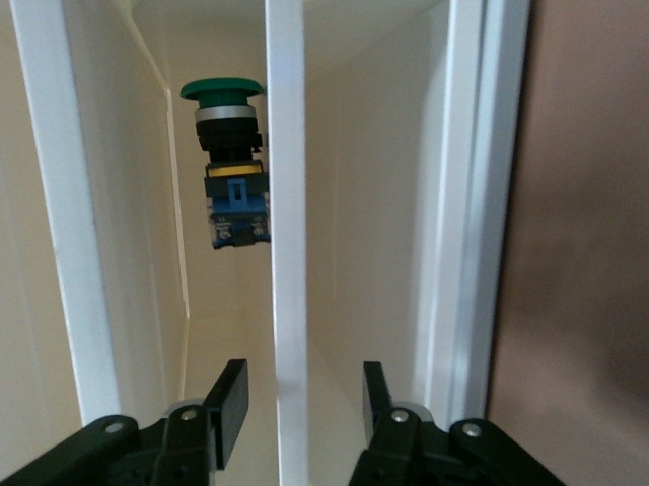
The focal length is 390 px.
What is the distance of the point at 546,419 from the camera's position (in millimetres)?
146

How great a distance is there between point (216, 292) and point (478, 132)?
0.346 meters

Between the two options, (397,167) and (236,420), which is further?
(397,167)

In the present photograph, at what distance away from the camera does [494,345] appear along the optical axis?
0.566 feet

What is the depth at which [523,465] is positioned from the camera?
0.095 metres

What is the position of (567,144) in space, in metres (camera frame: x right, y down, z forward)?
(0.081, -0.035, 0.132)

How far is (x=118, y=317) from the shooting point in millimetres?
136

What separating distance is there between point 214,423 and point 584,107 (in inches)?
6.14

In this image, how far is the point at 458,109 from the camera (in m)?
0.152

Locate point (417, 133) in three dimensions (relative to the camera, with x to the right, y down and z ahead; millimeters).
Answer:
(40, -51, 175)

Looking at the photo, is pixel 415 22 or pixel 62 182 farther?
pixel 415 22

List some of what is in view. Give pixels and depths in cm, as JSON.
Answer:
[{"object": "drawer", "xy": [286, 203], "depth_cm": 13.0}]

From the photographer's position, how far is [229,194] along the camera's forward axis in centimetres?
18.2

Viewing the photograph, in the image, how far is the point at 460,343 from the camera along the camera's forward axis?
16.9cm

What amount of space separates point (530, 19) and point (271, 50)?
3.92 inches

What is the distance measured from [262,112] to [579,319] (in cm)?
16.6

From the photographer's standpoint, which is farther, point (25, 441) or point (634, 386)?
point (25, 441)

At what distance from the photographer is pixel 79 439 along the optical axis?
0.105m
